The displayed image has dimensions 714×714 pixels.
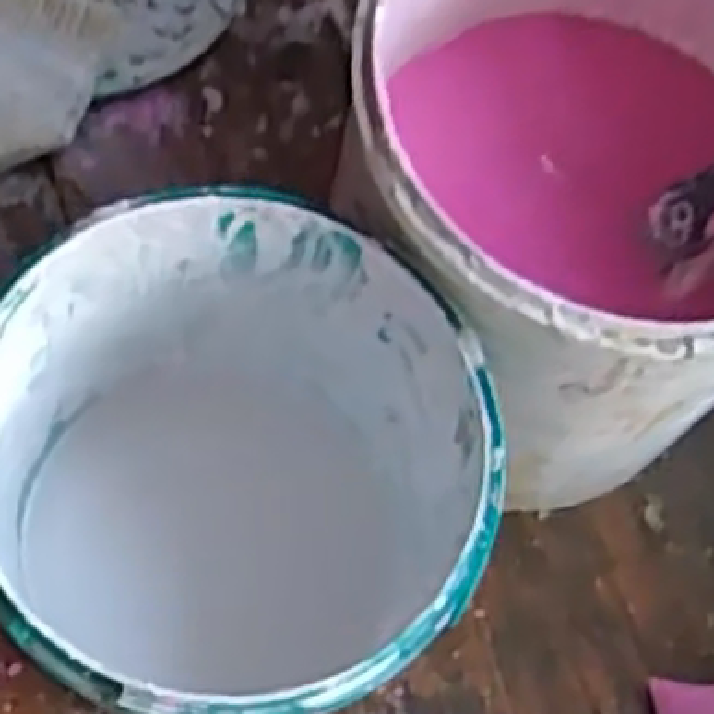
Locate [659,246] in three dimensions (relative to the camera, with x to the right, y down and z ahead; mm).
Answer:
(112, -39, 528)

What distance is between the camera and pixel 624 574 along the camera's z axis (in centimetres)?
57.8

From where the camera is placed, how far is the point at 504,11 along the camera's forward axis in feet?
1.813

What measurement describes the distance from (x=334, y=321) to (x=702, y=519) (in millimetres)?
209

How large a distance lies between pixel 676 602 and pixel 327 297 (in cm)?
21.7

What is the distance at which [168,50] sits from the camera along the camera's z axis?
0.642 metres

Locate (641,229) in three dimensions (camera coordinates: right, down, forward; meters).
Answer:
(0.105, -0.046, 0.530)

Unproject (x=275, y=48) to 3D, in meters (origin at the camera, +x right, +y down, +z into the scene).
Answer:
(-0.040, -0.144, 0.661)

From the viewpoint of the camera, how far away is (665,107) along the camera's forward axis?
0.548 m

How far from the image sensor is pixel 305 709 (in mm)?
380

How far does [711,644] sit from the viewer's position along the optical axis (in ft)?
1.866

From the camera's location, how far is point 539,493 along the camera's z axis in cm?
55.8

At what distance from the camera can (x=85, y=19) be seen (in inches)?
24.55

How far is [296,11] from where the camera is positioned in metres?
0.668
